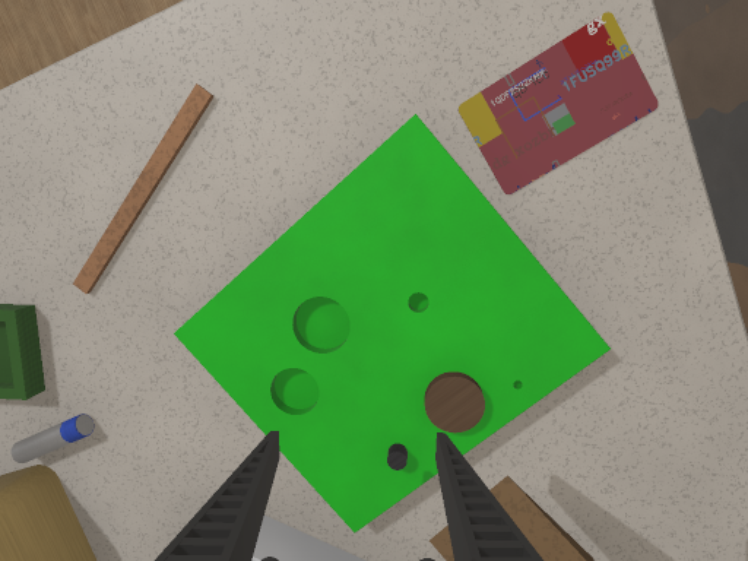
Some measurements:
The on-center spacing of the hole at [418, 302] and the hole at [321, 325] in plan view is 5.4 cm.
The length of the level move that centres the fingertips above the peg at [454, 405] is 4.4 cm.
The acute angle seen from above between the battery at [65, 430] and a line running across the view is 25 deg.
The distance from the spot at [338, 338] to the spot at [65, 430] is 17.9 cm.
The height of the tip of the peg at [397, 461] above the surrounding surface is 0.9 cm.
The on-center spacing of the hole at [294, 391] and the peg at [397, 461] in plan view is 6.7 cm.
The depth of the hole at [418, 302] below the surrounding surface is 0.8 cm.
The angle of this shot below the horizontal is 79 deg.
